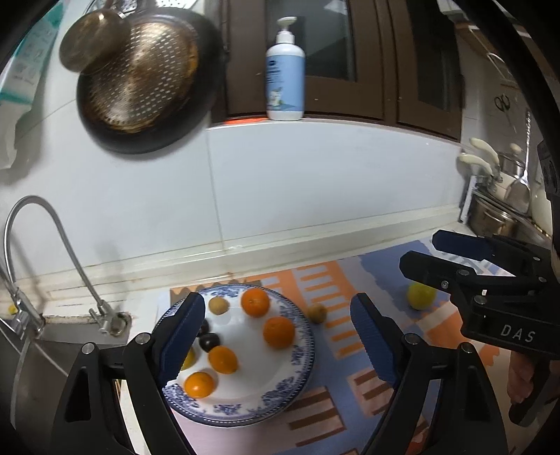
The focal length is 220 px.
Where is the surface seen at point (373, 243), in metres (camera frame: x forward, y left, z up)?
(0.439, -0.211, -0.012)

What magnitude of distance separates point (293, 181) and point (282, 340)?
23.7 centimetres

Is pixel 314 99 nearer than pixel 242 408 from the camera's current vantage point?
No

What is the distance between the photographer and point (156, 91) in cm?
18.1

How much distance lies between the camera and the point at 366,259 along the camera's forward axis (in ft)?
1.287

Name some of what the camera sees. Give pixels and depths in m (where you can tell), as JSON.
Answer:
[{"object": "hanging pan", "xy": [140, 77], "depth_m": 0.162}, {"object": "soap bottle", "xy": [285, 70], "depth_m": 0.249}, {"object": "blue-and-white plate", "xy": [298, 364], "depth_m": 0.217}, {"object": "sink", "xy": [25, 355]}, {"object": "curved faucet", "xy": [62, 231]}, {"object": "yellow-green lemon", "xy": [421, 296], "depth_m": 0.261}]

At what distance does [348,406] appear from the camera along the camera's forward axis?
0.562 feet

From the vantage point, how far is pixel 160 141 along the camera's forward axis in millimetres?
234

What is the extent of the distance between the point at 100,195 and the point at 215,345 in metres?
0.286

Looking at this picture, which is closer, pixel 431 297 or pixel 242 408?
pixel 242 408

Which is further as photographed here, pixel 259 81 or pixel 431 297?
pixel 259 81

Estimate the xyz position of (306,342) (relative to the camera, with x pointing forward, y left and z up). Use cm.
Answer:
(24.3, -3.6, -12.9)

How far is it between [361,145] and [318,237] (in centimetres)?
18.9

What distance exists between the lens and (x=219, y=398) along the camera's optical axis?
183mm

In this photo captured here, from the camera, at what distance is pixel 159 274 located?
1.102 feet

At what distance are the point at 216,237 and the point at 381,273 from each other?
0.300 meters

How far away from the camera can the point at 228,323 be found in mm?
279

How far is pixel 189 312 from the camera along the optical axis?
9.2cm
